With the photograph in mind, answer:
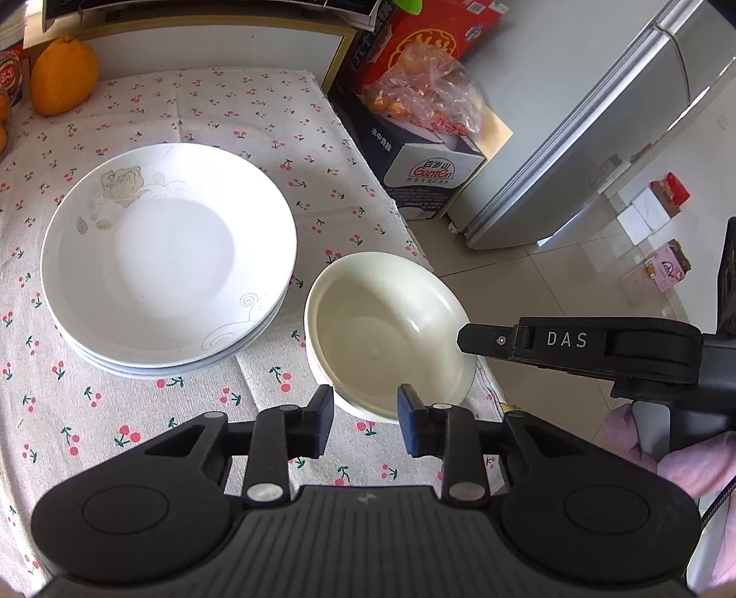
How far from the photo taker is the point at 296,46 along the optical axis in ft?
1.316

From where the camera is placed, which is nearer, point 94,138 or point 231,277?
point 231,277

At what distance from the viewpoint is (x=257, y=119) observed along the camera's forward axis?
33.5cm

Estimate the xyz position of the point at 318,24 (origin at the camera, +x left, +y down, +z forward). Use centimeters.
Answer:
(7.1, -43.5, 37.7)

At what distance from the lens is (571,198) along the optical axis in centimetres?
81.8

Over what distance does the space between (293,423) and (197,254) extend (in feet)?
0.539

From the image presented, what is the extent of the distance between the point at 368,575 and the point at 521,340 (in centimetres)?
12.4

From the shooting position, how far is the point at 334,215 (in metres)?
0.303

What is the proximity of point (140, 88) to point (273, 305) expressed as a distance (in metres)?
0.371

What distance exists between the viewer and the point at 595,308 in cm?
118.9

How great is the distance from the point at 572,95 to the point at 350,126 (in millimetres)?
479

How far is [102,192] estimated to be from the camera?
182 millimetres

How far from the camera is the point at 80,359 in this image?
16.4 centimetres

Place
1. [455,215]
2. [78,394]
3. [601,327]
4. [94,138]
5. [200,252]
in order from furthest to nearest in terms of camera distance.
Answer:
[455,215], [94,138], [200,252], [78,394], [601,327]

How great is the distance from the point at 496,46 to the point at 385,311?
761mm

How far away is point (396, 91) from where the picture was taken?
0.549 meters

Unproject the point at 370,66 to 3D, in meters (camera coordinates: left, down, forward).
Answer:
(-0.012, -0.512, 0.576)

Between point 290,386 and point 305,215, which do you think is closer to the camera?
point 290,386

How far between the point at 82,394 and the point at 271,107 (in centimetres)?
37.0

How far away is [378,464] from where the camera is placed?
0.215 meters

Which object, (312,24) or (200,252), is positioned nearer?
(200,252)

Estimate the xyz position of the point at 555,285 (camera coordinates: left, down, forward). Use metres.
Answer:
(-0.671, -0.096, 1.073)

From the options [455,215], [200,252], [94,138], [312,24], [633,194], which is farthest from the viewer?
[633,194]
